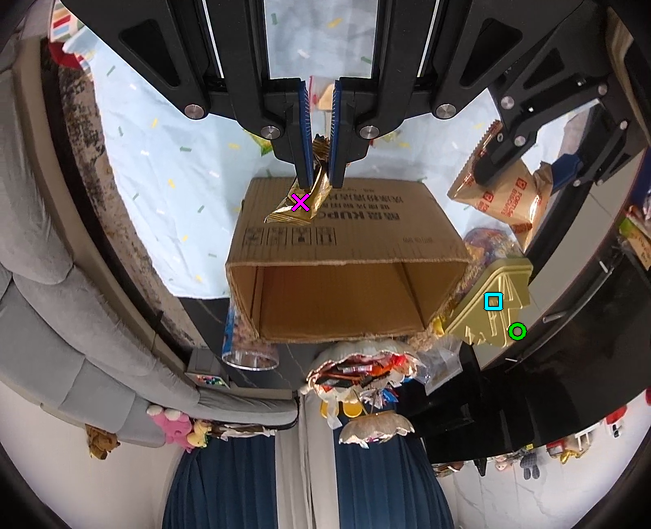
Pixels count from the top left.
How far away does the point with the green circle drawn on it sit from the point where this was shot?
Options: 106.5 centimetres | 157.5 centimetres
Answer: 106.5 centimetres
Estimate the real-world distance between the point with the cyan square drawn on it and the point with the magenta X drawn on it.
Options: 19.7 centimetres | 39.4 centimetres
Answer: 39.4 centimetres
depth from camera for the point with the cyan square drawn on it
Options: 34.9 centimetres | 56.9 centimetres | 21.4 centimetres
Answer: 34.9 centimetres
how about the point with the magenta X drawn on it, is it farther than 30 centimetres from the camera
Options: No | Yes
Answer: No
